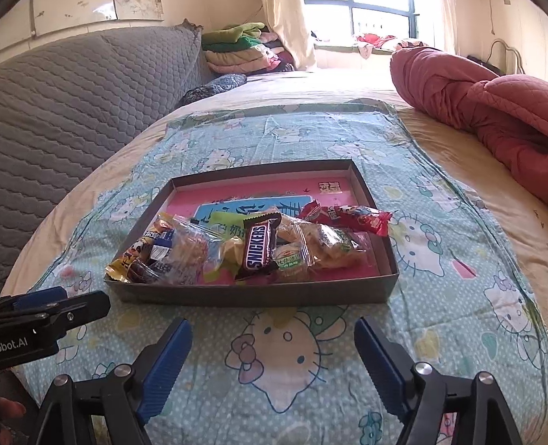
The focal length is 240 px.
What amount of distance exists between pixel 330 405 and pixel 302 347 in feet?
0.183

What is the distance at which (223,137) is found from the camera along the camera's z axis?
0.578m

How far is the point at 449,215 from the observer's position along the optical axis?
0.285 metres

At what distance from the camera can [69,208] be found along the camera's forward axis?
43.7cm

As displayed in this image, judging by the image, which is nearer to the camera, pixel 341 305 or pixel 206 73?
pixel 341 305

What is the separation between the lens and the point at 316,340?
0.181 metres

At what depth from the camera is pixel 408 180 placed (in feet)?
1.167

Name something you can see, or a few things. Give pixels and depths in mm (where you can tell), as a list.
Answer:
- shallow grey box (254,294): 198 mm
- red wrapper (352,215): 232 mm
- grey padded headboard (61,98)
- cartoon-cat sheet (455,255): 230 mm
- red quilt (513,113)

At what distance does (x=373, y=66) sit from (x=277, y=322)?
9.781 ft

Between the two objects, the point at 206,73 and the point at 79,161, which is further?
the point at 206,73

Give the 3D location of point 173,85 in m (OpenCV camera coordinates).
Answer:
(-0.540, -0.767, 1.091)

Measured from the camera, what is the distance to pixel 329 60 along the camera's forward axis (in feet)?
7.271

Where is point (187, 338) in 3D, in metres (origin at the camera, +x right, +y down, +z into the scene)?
(-0.043, 0.056, 0.104)

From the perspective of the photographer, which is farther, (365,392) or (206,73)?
(206,73)

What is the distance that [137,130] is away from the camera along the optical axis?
0.847m

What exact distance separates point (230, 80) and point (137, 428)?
1.541m

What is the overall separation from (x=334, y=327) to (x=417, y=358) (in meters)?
0.078

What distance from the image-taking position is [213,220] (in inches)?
10.47
